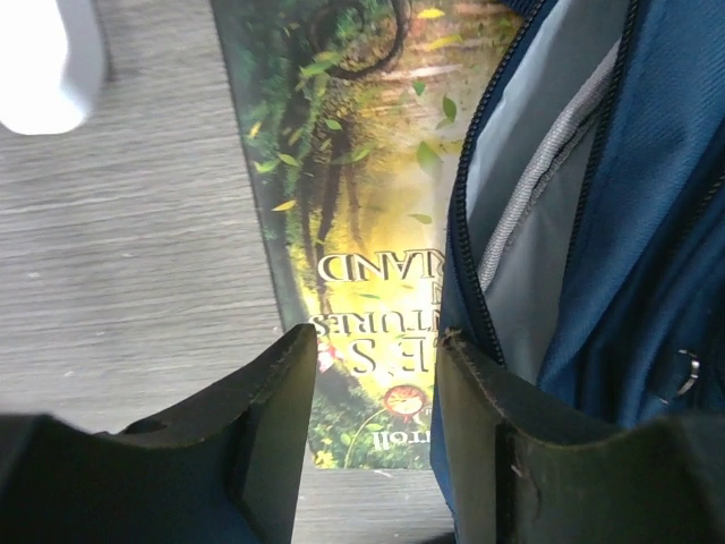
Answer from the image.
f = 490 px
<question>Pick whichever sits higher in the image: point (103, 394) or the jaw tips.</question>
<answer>In the image, the jaw tips appear higher than point (103, 394).</answer>
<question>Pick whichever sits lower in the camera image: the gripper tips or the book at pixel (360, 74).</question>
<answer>In the camera image, the gripper tips appear lower than the book at pixel (360, 74).</answer>
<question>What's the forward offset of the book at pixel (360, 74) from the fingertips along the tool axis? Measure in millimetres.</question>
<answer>About 65 millimetres, forward only.</answer>
